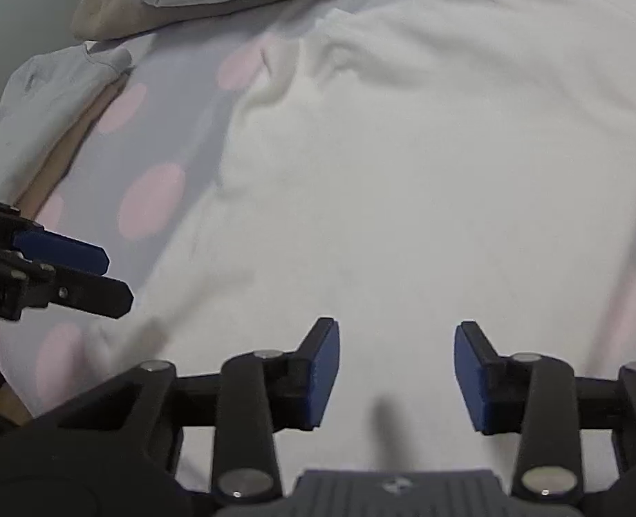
So how far away from us is the point at (244, 459) in this picture? (Unit: cm) Approximately 6.7 cm
Determine whether the point at (36, 280) is positioned at a distance of less than 12 cm from the camera. No
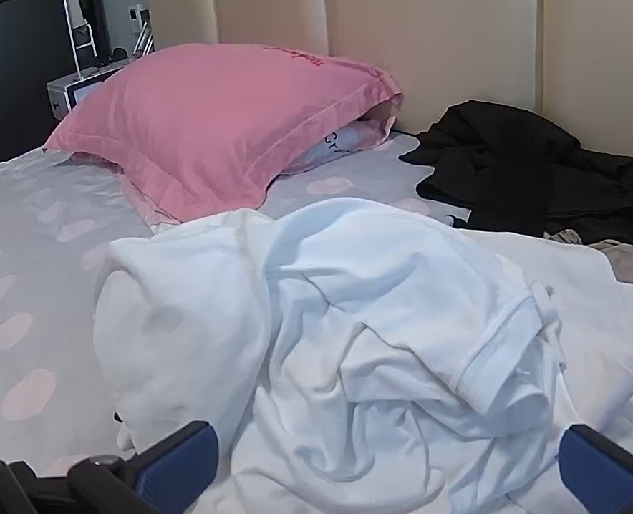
So how far away from us is the point at (480, 270) in this picture? (Unit: cm) Approximately 29.8 cm
Determine whether the point at (326, 278) is positioned at a distance of less than 50 cm from the camera. Yes
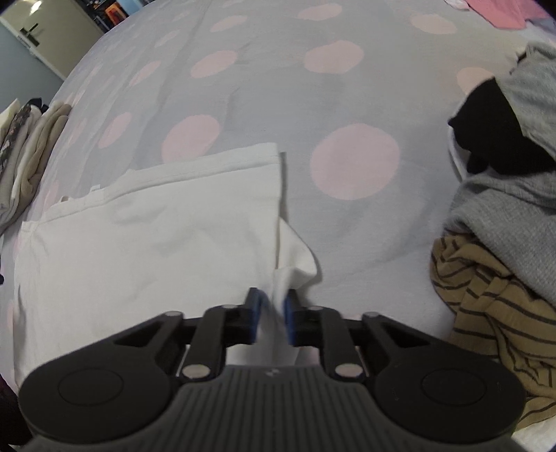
So how far away from us is the point at (300, 317) in this picture? (Unit: cm) Approximately 10.0 cm
Determine whether the point at (345, 114) is positioned at a distance of less than 30 cm from the camera. Yes
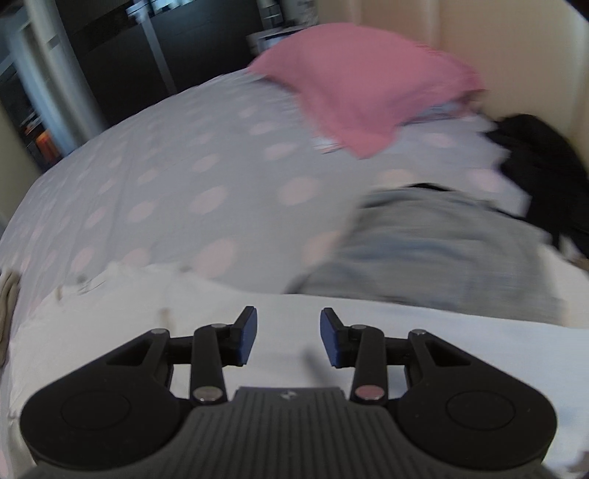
So how far away from us is the point at (362, 243) in this picture? (Unit: cm) Approximately 25.9 cm
Determine whether the point at (280, 165) is positioned at a distance of less than 90 cm from the camera. Yes
